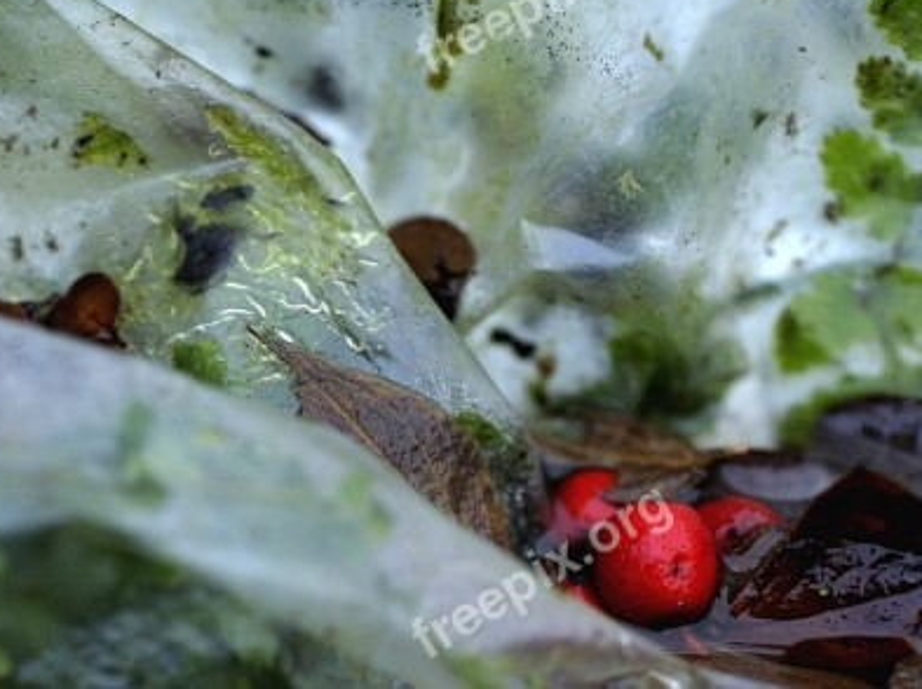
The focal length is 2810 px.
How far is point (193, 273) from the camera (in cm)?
24.0
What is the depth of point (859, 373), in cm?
25.7
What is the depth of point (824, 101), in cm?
26.1
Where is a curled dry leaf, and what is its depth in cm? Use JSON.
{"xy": [400, 434], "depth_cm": 23.2}
